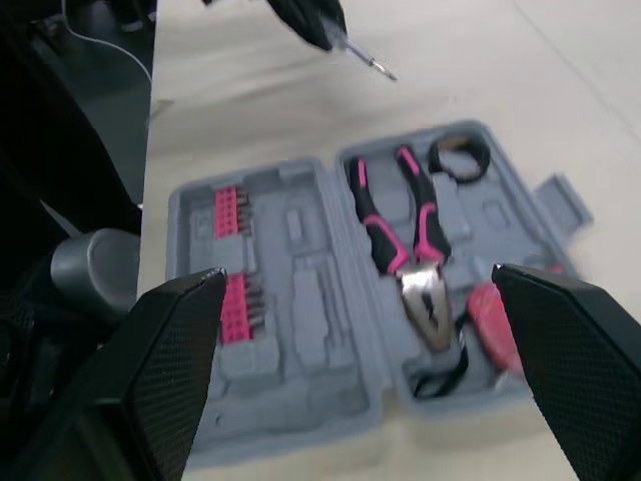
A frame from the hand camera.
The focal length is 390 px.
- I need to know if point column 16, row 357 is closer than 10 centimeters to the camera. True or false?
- false
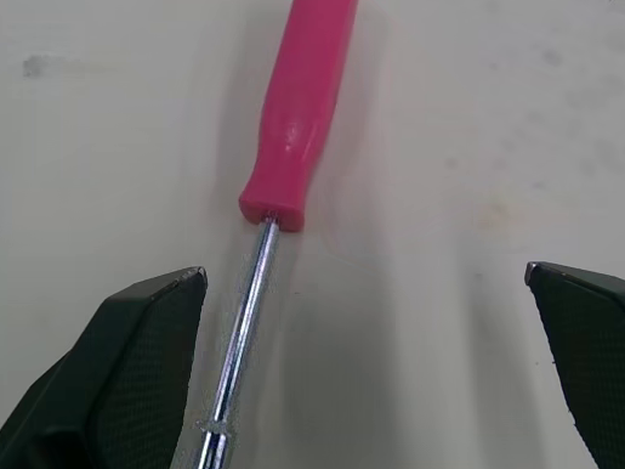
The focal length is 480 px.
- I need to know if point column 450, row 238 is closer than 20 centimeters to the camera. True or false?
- true
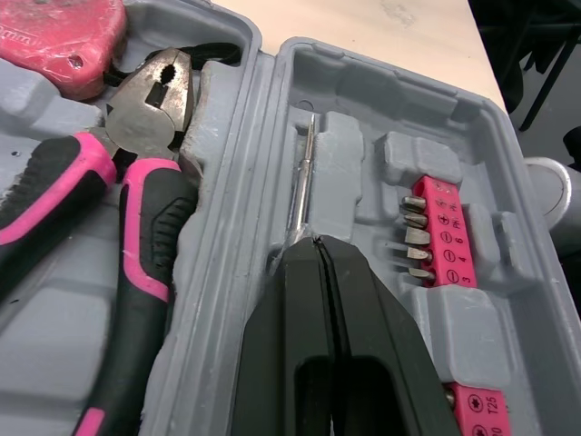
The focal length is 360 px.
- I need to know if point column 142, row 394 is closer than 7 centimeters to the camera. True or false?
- false
